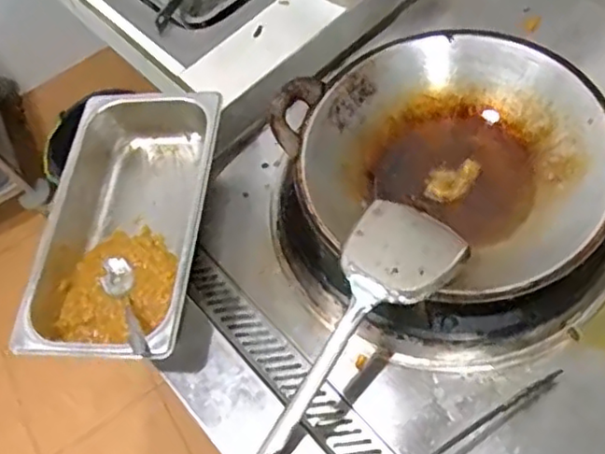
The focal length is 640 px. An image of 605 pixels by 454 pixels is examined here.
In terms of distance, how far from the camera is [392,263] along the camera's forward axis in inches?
24.94

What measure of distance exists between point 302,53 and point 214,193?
9.01 inches

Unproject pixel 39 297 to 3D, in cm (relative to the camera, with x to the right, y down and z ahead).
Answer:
(-29.4, 7.9, 72.9)

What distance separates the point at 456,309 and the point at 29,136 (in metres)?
1.85

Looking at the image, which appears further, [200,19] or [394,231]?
[200,19]

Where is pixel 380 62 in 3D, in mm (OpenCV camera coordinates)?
(93, -196, 759)

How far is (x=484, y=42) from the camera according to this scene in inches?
29.18

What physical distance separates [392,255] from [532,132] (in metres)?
0.24

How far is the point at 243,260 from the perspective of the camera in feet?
2.62

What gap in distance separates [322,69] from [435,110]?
0.650 feet

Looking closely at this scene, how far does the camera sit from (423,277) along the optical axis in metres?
0.62

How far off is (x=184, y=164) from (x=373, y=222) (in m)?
0.29

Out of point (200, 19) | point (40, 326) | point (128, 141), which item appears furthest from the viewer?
point (200, 19)

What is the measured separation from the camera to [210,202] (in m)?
0.83

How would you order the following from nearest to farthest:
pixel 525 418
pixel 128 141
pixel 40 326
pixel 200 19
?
pixel 525 418
pixel 40 326
pixel 128 141
pixel 200 19

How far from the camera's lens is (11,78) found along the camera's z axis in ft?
6.61

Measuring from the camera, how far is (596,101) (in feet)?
2.23

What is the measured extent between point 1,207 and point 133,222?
1.08 m

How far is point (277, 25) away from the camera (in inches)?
40.58

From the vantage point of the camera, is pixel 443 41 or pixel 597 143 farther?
pixel 443 41

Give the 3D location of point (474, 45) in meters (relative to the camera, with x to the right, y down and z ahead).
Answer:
(0.202, -0.213, 0.745)

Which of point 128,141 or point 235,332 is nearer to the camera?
point 235,332

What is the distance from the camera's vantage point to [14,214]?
1717 mm
